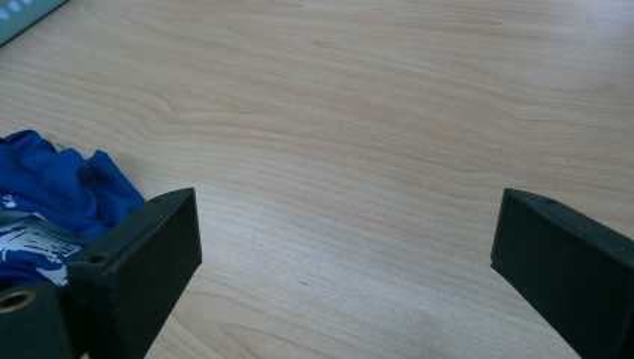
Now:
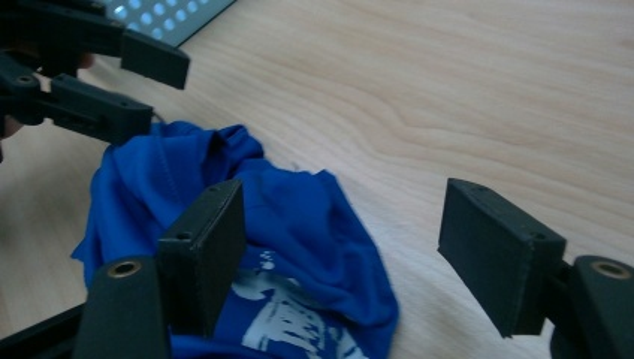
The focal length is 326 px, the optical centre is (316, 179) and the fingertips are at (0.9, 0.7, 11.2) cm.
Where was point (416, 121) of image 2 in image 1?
[182, 108]
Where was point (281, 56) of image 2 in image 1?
[78, 71]
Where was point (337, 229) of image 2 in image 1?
[101, 188]
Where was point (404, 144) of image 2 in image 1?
[172, 125]
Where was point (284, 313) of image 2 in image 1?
[31, 237]
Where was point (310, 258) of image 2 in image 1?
[60, 202]
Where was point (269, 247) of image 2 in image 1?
[13, 193]
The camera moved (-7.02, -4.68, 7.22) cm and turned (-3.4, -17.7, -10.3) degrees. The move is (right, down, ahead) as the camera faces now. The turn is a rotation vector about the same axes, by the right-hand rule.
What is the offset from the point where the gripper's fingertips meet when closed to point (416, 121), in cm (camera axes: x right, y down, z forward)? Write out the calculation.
Match in image 1: (182, 108)
Lens distortion: small
With the camera's turn undone = (182, 108) rotated by (3.4, 17.7, 10.3) degrees = (303, 80)
Parallax in x = 303 - 416 = -113 px
Pixels from centre = 303 - 316 = -13 px
Depth = (focal length * move right - pixels from centre * move ahead) / parallax = (326 * (-7.02) - (-13) * 7.22) / (-113) = (-2288.52 - (-93.86)) / (-113) = -2194.66 / (-113) = 19.4 cm
Right of the camera = (x - centre x) * depth / focal length = (416 - 316) * 19.4 / 326 = 6.0 cm
Down from the camera = (y - centre y) * depth / focal length = (121 - 179) * 19.4 / 326 = -3.5 cm
From the fingertips = (right, down, depth) - fingertips = (6.0, -3.5, 19.4) - (0.9, 0.7, 11.2) = (5.1, -4.2, 8.2) cm
If I closed now, would that point be between the fingertips? no
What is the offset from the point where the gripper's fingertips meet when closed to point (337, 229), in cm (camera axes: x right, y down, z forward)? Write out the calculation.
Match in image 1: (101, 188)
Lens distortion: small
With the camera's turn undone = (101, 188) rotated by (3.4, 17.7, 10.3) degrees = (227, 143)
Parallax in x = 227 - 337 = -110 px
Pixels from centre = 227 - 316 = -89 px
Depth = (focal length * move right - pixels from centre * move ahead) / parallax = (326 * (-7.02) - (-89) * 7.22) / (-110) = (-2288.52 - (-642.58)) / (-110) = -1645.94 / (-110) = 15.0 cm
Right of the camera = (x - centre x) * depth / focal length = (337 - 316) * 15.0 / 326 = 1.0 cm
Down from the camera = (y - centre y) * depth / focal length = (229 - 179) * 15.0 / 326 = 2.3 cm
From the fingertips = (right, down, depth) - fingertips = (1.0, 2.3, 15.0) - (0.9, 0.7, 11.2) = (0.1, 1.6, 3.8) cm
If I closed now, would that point be between the fingertips? no
